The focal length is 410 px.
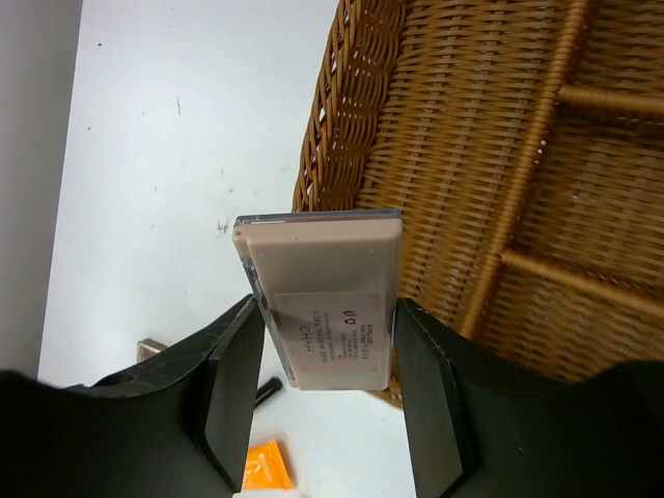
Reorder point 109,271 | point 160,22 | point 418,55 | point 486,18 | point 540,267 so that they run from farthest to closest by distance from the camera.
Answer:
point 109,271, point 160,22, point 418,55, point 486,18, point 540,267

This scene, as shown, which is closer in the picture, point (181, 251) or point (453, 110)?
point (453, 110)

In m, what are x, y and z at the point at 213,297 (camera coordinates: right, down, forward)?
(-0.113, 0.049, 0.399)

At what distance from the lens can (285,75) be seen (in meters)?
0.341

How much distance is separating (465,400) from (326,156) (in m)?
0.220

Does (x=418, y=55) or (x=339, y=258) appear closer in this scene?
(x=339, y=258)

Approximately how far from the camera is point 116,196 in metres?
0.465

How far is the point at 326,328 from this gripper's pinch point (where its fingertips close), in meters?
0.009

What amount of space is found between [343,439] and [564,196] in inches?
9.73

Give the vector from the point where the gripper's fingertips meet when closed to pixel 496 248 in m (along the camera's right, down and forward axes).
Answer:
(0.087, -0.020, 0.061)

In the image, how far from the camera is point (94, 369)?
1.684ft

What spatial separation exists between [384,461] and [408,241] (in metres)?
0.175

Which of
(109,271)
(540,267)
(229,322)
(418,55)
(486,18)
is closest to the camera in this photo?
(229,322)

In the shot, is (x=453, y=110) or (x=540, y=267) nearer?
(x=540, y=267)

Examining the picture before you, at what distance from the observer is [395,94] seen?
0.933ft

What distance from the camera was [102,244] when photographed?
485 mm

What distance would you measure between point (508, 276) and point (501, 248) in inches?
2.26

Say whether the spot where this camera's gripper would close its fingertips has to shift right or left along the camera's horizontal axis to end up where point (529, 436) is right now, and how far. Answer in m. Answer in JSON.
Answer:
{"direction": "right", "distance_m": 0.024}

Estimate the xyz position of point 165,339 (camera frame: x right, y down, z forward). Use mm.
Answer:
(-176, 100, 439)

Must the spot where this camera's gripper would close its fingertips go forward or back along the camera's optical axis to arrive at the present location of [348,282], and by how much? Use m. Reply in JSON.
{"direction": "back", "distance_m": 0.022}

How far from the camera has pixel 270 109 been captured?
1.151ft

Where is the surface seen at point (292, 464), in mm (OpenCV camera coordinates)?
(-33, 195, 365)

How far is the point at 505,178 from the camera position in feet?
0.840

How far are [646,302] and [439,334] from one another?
141 mm

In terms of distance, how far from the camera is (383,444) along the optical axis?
0.318m

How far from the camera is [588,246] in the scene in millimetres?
237

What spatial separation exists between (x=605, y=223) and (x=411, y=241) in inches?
4.55
